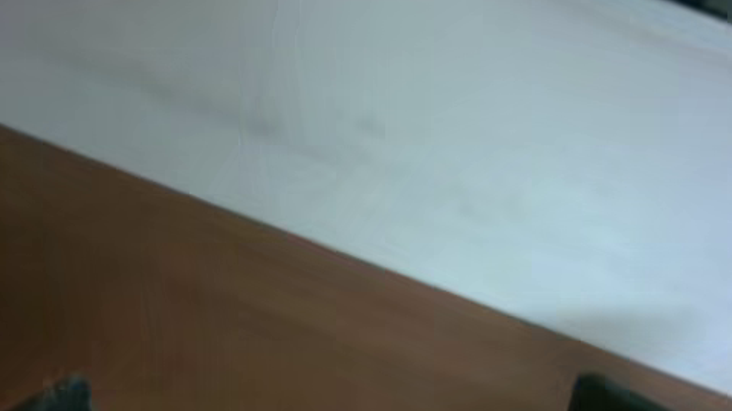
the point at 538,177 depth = 57.7cm
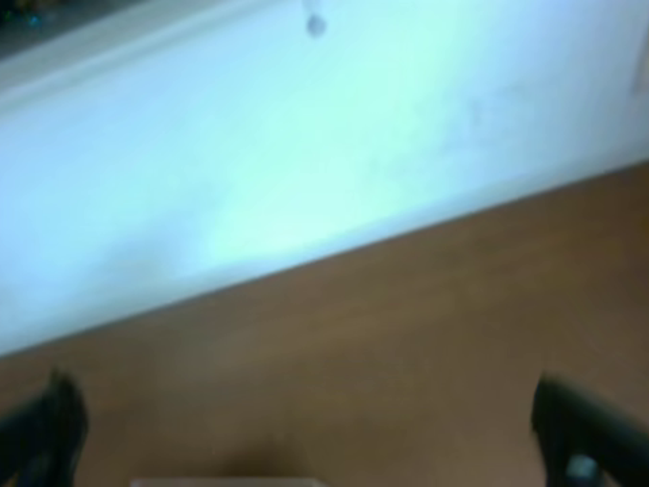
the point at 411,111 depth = 50.9cm
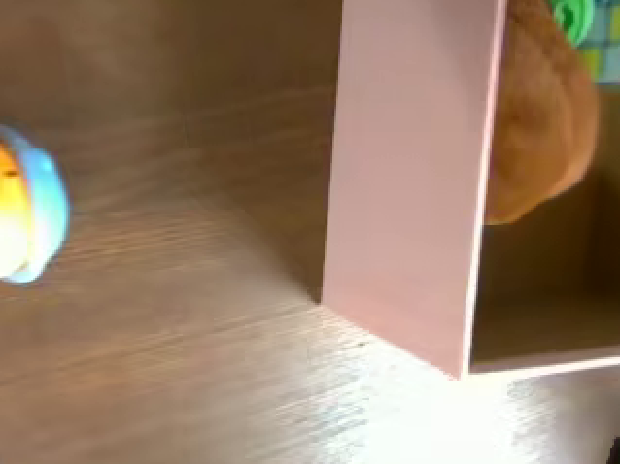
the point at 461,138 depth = 21.7cm
